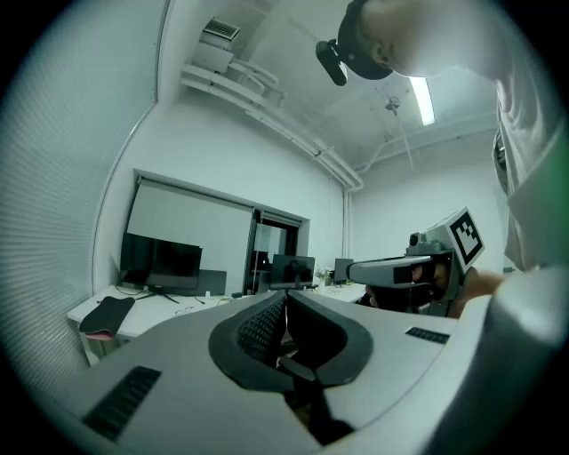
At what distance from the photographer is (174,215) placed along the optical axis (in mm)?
1155

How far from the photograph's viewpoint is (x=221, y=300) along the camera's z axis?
1.052 metres

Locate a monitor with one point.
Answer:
(161, 263)

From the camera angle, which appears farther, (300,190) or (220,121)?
(300,190)

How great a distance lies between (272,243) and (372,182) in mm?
2767

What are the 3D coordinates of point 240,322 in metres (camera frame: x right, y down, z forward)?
(-0.023, 0.047, 0.058)

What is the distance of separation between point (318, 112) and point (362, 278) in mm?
2856

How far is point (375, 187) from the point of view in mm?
2764

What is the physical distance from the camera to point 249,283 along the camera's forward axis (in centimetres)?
168.6

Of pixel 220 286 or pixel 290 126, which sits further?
pixel 290 126

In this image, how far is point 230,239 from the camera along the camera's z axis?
1515 millimetres

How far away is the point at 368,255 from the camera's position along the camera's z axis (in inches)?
104.34

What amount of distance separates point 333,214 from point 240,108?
98.84 inches

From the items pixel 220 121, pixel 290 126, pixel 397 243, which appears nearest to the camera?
pixel 220 121

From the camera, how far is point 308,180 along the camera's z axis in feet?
7.498

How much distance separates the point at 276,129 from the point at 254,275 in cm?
205.6

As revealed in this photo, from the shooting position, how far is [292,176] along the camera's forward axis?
2.048 meters

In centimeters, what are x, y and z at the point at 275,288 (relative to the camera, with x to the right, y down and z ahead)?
(-12.8, 70.9, 149.9)
